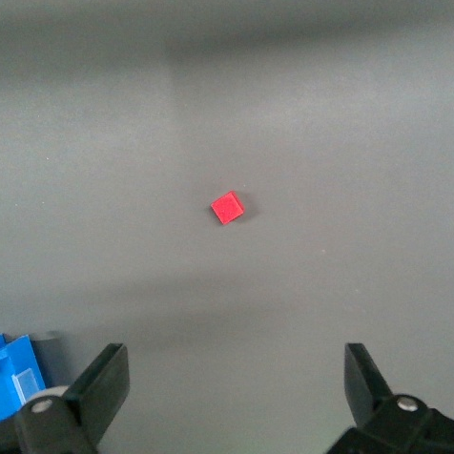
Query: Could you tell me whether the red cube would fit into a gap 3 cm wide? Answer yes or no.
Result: No.
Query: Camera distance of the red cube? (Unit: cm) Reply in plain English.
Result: The distance from the camera to the red cube is 57.0 cm.
